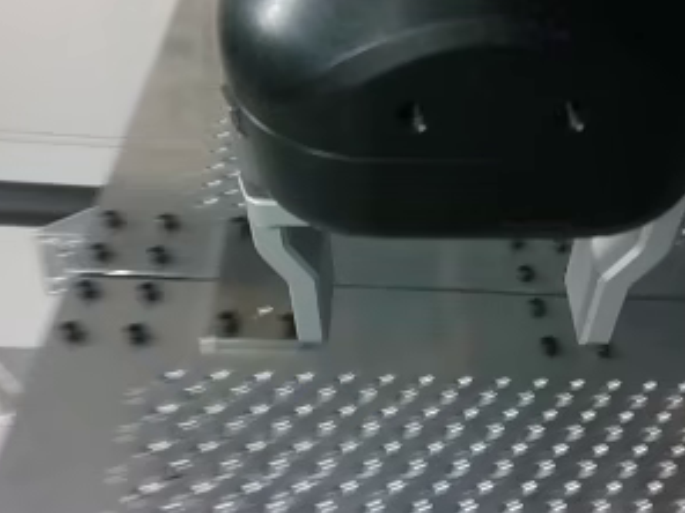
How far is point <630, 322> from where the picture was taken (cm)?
39.1 cm

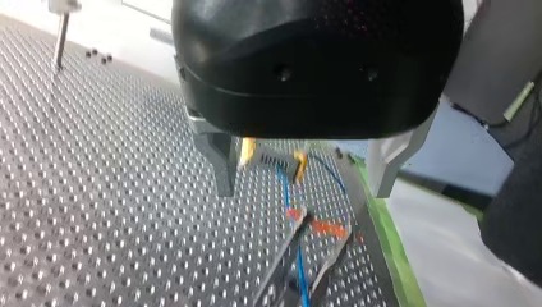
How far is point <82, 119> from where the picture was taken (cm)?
51.4 cm

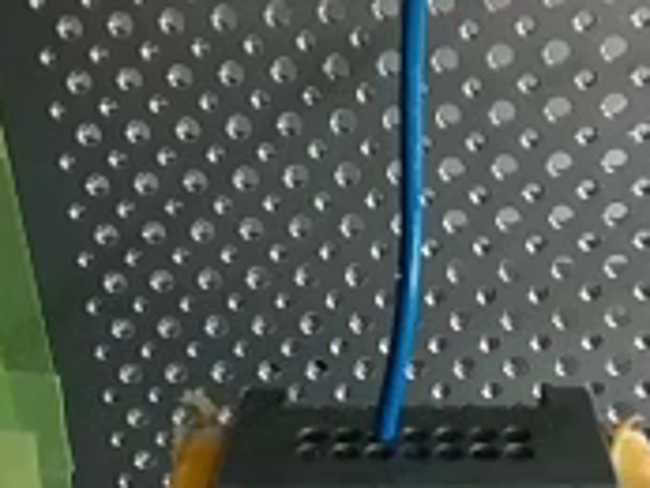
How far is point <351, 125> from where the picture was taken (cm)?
42.8 cm

